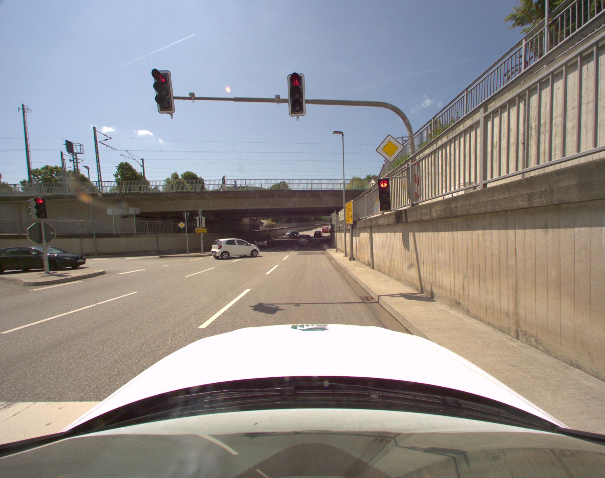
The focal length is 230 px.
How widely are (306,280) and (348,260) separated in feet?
18.7

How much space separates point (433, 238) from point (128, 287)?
8.87m

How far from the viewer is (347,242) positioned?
16262 millimetres

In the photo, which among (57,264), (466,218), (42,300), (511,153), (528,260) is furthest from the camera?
(57,264)

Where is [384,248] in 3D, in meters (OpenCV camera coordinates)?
(2.92, 0.35, 8.04)

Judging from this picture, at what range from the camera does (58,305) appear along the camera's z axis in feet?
18.3

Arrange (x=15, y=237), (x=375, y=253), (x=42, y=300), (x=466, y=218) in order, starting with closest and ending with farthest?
(x=466, y=218)
(x=42, y=300)
(x=375, y=253)
(x=15, y=237)

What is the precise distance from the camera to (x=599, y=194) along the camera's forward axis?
6.16ft

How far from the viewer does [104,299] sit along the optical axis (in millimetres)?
5959

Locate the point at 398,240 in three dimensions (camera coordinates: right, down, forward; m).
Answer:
(2.83, 0.03, 6.65)

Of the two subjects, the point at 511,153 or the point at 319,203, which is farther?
the point at 319,203

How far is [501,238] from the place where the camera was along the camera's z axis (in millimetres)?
3046

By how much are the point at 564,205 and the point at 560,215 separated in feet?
0.34

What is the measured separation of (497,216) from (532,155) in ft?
2.61

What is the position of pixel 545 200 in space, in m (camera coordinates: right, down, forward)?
(2.53, -0.39, 2.32)

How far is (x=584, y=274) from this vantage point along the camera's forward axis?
2.13 metres

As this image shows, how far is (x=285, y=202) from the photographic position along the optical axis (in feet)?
90.8

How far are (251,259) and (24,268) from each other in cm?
1186

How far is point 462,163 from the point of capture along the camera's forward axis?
3.85 m

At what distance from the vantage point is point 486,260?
131 inches

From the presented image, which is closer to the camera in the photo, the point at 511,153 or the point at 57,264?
the point at 511,153

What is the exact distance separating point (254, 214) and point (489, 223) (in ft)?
119

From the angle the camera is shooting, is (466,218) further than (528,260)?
Yes
